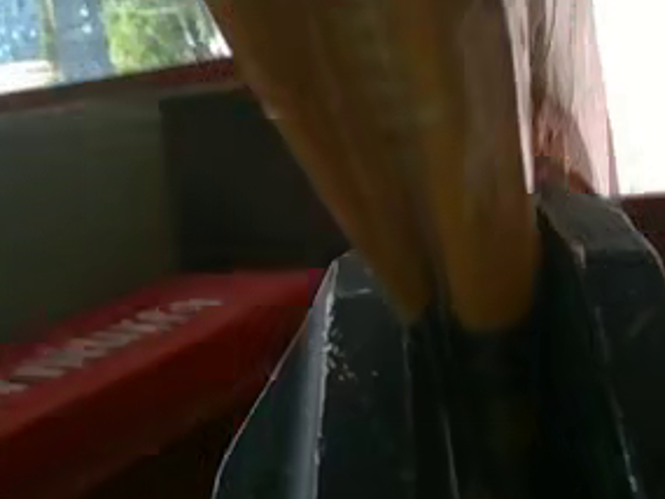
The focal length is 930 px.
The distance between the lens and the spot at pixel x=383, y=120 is 6.3cm.
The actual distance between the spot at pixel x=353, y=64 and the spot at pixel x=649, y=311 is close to 2.8cm.
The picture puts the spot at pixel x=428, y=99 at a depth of 6.2cm.
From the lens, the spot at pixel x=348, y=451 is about 6.2cm away.
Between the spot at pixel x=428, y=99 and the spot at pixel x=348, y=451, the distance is 2.4cm.
